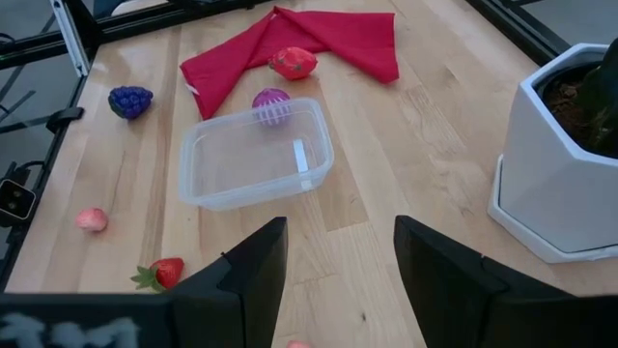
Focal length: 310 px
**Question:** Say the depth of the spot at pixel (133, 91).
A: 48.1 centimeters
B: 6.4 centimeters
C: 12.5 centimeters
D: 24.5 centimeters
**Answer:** A: 48.1 centimeters

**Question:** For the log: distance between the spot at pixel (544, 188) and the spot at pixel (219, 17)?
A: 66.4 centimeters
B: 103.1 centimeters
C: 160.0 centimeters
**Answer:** A: 66.4 centimeters

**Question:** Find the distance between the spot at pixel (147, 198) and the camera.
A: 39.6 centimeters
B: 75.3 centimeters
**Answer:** A: 39.6 centimeters

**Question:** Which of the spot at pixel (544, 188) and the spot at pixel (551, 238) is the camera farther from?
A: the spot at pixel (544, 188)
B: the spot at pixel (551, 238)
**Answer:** B: the spot at pixel (551, 238)

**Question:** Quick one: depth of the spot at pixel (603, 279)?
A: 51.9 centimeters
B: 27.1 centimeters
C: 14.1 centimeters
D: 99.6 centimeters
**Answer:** B: 27.1 centimeters

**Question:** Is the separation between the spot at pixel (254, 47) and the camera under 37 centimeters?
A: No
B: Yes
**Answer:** A: No

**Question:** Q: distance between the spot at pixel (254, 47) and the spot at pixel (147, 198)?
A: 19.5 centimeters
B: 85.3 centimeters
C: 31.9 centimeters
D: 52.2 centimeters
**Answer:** C: 31.9 centimeters

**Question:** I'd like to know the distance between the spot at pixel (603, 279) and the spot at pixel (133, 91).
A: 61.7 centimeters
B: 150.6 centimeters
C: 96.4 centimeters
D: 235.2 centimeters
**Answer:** A: 61.7 centimeters

